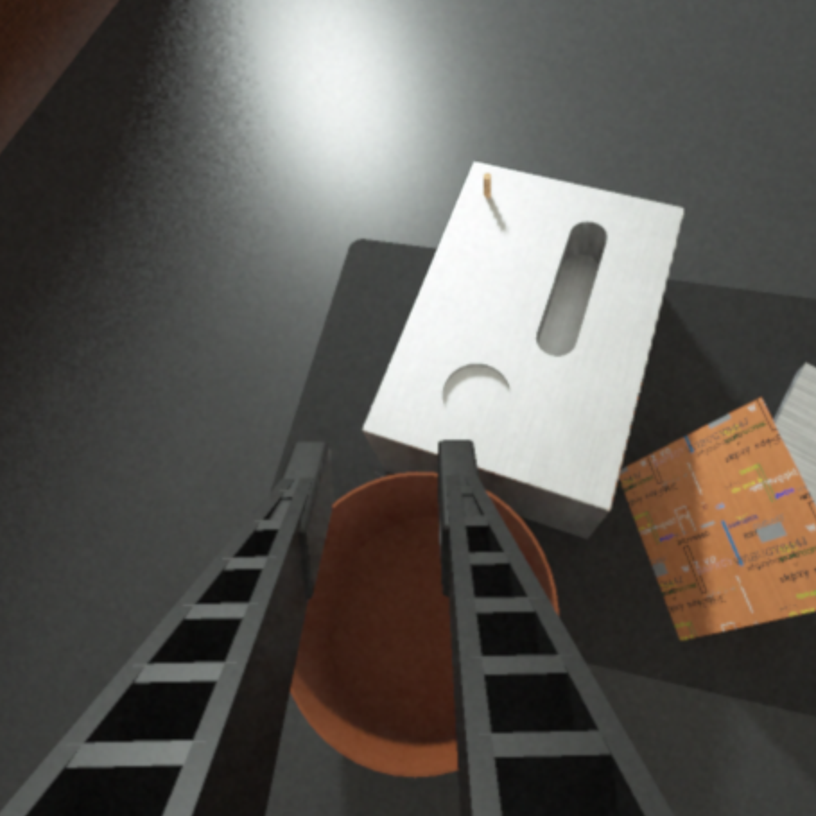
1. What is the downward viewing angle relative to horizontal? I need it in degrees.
approximately 68°
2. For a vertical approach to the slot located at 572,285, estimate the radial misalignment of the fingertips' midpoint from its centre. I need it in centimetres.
approximately 16.2 centimeters
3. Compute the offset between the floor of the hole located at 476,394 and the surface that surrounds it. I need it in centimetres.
approximately 0.4 centimeters
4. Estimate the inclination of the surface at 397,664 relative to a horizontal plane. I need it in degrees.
approximately 0°
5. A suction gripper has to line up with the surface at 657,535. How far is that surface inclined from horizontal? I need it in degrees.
approximately 55°
